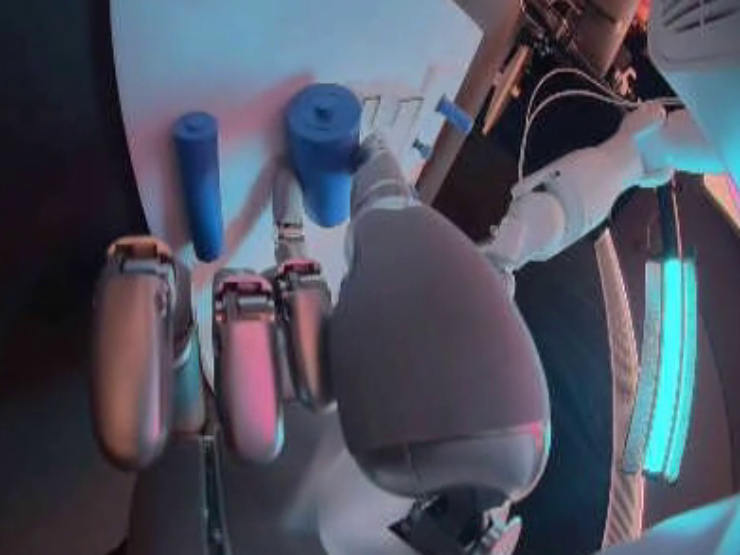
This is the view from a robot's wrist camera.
The camera depth at the thinner blue peg located at (197, 179) is 76 mm.
Physically, the thinner blue peg located at (197, 179) is about 48 mm in length.
